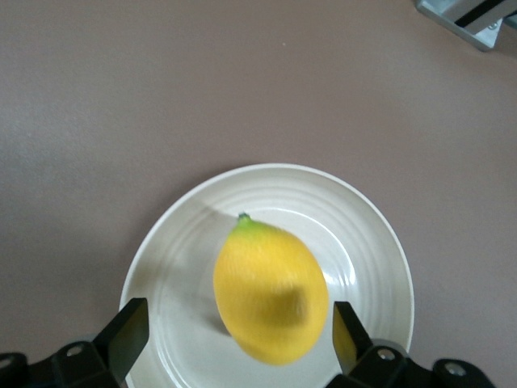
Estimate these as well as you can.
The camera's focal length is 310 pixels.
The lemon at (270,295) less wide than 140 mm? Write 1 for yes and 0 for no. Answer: 1
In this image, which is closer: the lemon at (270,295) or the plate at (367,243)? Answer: the lemon
